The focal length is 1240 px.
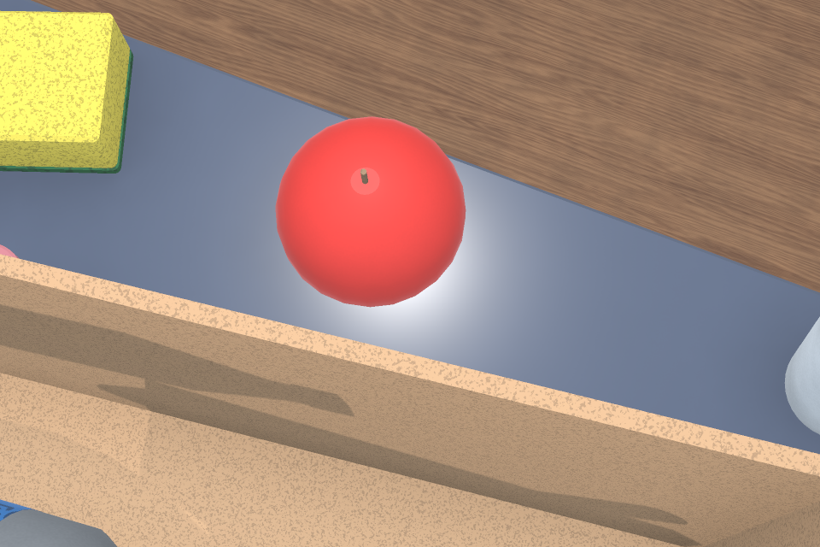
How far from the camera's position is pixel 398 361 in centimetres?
32.4

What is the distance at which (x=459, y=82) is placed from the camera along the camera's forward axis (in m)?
1.601

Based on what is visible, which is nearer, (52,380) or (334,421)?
(334,421)

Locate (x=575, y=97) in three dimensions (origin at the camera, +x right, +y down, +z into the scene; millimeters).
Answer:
(212, -226, 1590)

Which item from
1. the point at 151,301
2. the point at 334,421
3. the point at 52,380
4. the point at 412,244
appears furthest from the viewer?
the point at 52,380

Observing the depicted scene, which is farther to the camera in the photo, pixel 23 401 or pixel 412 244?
pixel 23 401

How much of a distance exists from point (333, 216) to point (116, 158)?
133 millimetres

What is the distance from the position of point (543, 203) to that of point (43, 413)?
9.53 inches

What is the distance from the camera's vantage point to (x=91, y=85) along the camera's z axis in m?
0.548

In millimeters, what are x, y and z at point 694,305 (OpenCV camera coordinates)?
(127, 14, 552)

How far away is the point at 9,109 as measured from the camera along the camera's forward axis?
546 mm

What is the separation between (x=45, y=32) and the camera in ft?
1.825

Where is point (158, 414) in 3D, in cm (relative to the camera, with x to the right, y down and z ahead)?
(-11.0, 6.2, 54.3)

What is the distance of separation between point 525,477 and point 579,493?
21mm

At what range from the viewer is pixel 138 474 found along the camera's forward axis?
0.536 metres

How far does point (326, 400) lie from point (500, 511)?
0.158 metres

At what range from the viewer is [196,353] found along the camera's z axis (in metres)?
0.373

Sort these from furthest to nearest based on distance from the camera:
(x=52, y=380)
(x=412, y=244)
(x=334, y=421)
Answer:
1. (x=52, y=380)
2. (x=412, y=244)
3. (x=334, y=421)

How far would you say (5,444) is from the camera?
1.776 feet

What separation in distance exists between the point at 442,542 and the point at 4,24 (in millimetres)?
301

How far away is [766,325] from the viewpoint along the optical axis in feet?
1.801

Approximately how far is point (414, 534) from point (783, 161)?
1.159m

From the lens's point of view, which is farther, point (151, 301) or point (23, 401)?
point (23, 401)
